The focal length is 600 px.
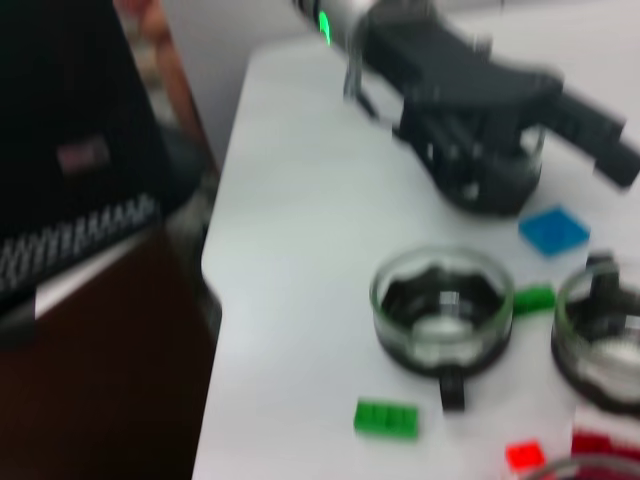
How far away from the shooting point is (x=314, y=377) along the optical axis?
0.36 m

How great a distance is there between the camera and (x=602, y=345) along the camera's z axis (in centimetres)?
33.5

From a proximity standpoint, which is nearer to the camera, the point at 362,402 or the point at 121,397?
the point at 362,402

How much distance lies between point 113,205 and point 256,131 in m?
0.24

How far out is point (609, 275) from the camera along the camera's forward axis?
333mm

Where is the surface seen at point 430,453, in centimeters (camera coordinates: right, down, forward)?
(5.3, 10.7, 31.0)

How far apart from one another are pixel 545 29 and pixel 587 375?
467 millimetres

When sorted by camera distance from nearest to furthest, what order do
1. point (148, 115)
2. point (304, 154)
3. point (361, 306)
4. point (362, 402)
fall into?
point (362, 402)
point (361, 306)
point (304, 154)
point (148, 115)

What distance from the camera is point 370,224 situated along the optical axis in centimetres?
45.1

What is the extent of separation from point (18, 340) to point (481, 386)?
1.935 feet

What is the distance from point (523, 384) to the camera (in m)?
0.33

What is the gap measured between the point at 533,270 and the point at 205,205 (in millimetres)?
1329

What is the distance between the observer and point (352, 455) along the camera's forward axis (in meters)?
0.32

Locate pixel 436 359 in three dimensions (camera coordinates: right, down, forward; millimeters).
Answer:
(57, 61, 313)

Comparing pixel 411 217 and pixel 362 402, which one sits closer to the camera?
pixel 362 402

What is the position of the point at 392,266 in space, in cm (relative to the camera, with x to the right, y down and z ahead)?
(4.0, 1.5, 36.6)

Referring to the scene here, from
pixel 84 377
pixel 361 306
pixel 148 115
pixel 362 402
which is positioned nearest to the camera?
pixel 362 402

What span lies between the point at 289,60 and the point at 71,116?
244mm

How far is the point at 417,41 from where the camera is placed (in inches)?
15.45

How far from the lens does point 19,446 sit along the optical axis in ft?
2.52

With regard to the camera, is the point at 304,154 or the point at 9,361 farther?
the point at 9,361

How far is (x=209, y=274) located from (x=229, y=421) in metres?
0.13

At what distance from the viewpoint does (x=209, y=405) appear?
355 mm
